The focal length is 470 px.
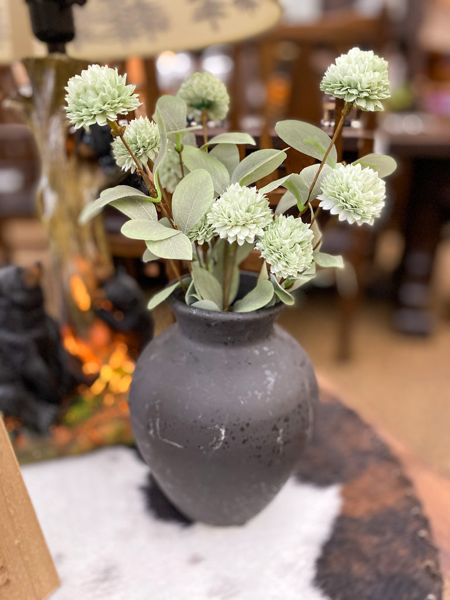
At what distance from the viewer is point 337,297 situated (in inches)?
90.2

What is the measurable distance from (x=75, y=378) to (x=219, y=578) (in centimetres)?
47

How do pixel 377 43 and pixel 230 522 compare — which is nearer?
pixel 230 522

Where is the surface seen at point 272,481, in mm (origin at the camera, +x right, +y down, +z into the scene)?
(55, 212, 547)

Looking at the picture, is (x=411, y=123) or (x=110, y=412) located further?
(x=411, y=123)

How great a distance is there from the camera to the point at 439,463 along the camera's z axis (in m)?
1.33

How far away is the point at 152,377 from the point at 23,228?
5.24 feet

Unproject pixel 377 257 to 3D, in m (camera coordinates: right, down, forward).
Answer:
(0.80, -0.22, 2.49)

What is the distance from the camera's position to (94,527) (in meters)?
0.62

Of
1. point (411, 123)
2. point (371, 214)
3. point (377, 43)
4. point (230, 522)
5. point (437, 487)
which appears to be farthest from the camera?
point (411, 123)

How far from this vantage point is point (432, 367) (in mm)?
1784

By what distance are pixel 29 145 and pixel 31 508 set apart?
5.44 feet

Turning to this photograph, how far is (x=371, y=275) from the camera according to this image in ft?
7.80

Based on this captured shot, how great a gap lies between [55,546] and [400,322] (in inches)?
66.6

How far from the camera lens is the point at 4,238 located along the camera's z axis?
6.22 ft

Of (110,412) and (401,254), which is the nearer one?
(110,412)

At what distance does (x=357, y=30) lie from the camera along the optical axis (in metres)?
1.54

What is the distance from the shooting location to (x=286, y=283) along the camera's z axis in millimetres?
498

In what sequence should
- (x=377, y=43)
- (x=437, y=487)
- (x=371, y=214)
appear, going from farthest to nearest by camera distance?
(x=377, y=43), (x=437, y=487), (x=371, y=214)

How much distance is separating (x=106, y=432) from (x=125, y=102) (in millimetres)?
554

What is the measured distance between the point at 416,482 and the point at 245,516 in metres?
0.31

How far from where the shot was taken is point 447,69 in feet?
10.5

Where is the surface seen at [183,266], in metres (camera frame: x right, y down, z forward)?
(-0.06, -0.04, 0.63)
